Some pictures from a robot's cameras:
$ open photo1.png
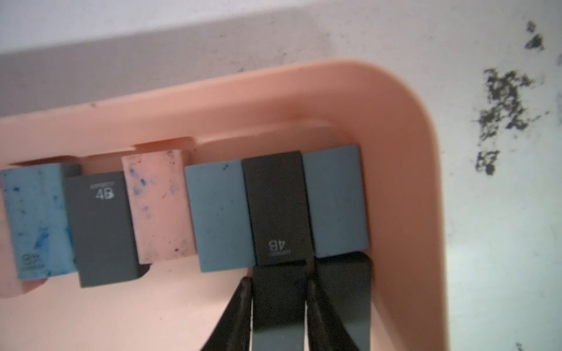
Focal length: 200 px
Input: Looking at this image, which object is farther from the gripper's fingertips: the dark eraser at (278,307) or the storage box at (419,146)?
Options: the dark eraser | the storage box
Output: the storage box
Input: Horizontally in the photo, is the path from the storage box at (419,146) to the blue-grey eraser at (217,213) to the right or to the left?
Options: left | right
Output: left
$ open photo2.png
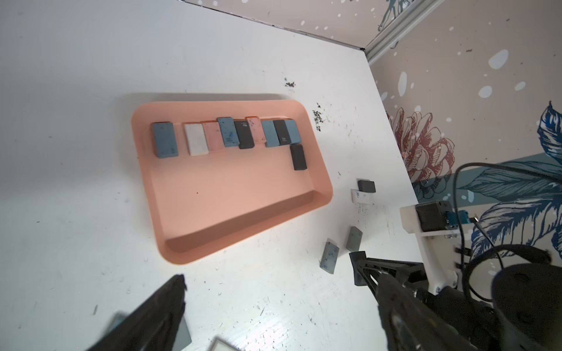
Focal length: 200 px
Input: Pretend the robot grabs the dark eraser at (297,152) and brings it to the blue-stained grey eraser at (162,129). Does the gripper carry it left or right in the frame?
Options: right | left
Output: left
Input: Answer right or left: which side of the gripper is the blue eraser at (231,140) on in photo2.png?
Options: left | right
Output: left
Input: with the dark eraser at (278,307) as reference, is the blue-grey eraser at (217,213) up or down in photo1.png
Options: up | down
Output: up
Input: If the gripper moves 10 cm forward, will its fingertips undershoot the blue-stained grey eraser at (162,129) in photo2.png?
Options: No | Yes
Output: Yes
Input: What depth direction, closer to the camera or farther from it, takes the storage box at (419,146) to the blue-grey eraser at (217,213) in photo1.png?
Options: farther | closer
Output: farther
